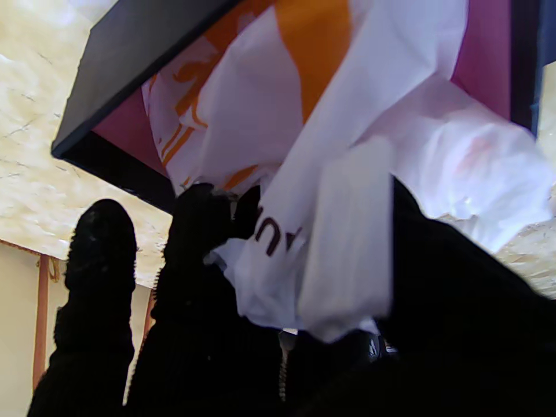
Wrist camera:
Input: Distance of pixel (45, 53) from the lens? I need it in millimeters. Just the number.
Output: 140
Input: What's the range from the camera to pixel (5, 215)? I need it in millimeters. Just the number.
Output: 244
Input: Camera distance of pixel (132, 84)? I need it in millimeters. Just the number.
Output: 80
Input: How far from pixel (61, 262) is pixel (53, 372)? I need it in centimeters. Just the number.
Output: 31.5
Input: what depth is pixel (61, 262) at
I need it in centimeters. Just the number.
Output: 33.6
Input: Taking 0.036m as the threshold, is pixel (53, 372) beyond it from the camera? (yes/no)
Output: yes
